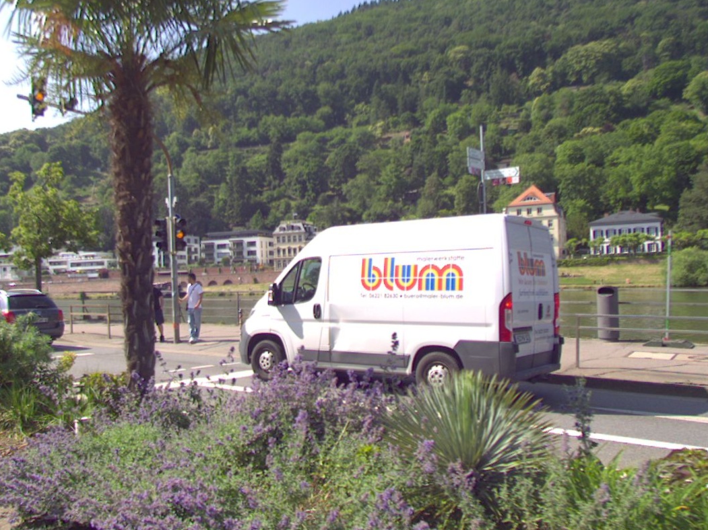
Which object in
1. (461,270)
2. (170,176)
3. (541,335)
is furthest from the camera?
(170,176)

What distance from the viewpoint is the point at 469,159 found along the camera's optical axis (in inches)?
612

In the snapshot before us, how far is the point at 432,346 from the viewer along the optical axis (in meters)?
9.30

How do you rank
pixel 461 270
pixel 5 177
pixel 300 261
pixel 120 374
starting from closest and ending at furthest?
pixel 461 270, pixel 300 261, pixel 120 374, pixel 5 177

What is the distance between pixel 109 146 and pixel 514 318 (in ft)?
18.1

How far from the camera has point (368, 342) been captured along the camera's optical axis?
9.57 m

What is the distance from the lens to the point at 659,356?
40.9 ft

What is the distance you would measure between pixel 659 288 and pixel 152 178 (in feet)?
39.8

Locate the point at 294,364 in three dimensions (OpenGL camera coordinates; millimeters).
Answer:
(-934, -1499, -10308)

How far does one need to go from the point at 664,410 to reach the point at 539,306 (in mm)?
1924

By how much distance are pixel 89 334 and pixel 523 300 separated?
1490 centimetres

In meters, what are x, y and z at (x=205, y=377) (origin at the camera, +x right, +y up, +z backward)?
(-2.54, -1.87, -11.20)

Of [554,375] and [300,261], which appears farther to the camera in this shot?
[300,261]

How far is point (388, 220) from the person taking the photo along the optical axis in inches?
375

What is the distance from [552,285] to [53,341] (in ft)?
22.6

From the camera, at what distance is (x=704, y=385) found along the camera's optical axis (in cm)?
992

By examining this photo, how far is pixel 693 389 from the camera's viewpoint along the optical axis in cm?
990

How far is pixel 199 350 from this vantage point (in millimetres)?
15660

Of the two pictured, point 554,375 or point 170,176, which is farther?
point 170,176

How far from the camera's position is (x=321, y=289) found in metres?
10.0

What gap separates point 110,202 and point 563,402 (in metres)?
6.68

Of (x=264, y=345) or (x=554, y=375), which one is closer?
(x=554, y=375)

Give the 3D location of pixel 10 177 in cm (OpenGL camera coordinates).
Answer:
(-1318, 329, -2463)
